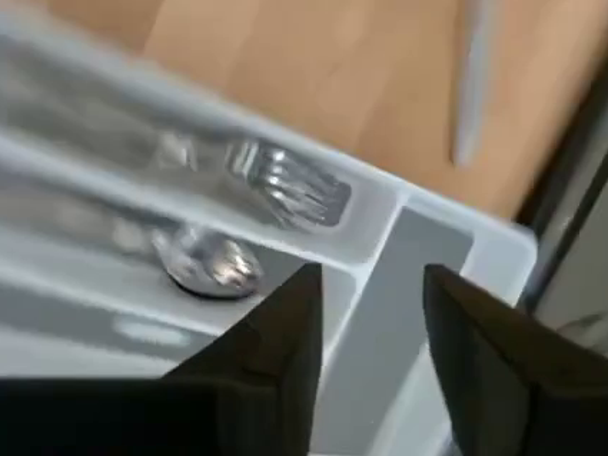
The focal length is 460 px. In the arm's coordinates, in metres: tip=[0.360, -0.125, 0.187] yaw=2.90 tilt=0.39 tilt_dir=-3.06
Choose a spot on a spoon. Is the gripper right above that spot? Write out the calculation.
Spoon: at (208, 260)
Spot straight below the gripper: (238, 170)
Gap right in the image ≈ -0.021 m
Gap up in the image ≈ -0.049 m
Image right, in the arm's axes = (cos(yaw), sin(yaw)) = (cos(2.90), sin(2.90)) = (-0.971, 0.239)
Image up, in the arm's axes = (-sin(yaw), cos(yaw)) = (-0.239, -0.971)
Move = gap right × image right + gap up × image up = -0.021 × (-0.971, 0.239) + (-0.049) × (-0.239, -0.971) = (0.032, 0.043) m
New position = tip + move = (0.360, -0.125) + (0.032, 0.043) = (0.392, -0.082) m
Distance to move = √(0.032² + 0.043²) = 0.054 m
Lined up (within 0.02 m)? 0.054 ≥ 0.02, so no
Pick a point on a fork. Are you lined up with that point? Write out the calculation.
Fork: at (285, 183)
Spot straight below the gripper: (238, 170)
Gap right in the image ≈ 0.026 m
Gap up in the image ≈ -0.009 m
Image right, in the arm's axes = (cos(yaw), sin(yaw)) = (cos(2.90), sin(2.90)) = (-0.971, 0.239)
Image up, in the arm's axes = (-sin(yaw), cos(yaw)) = (-0.239, -0.971)
Move = gap right × image right + gap up × image up = 0.026 × (-0.971, 0.239) + (-0.009) × (-0.239, -0.971) = (-0.023, 0.015) m
New position = tip + move = (0.360, -0.125) + (-0.023, 0.015) = (0.337, -0.110) m
Distance to move = √((-0.023)² + 0.015²) = 0.027 m
Lined up (within 0.02 m)? 0.027 ≥ 0.02, so no
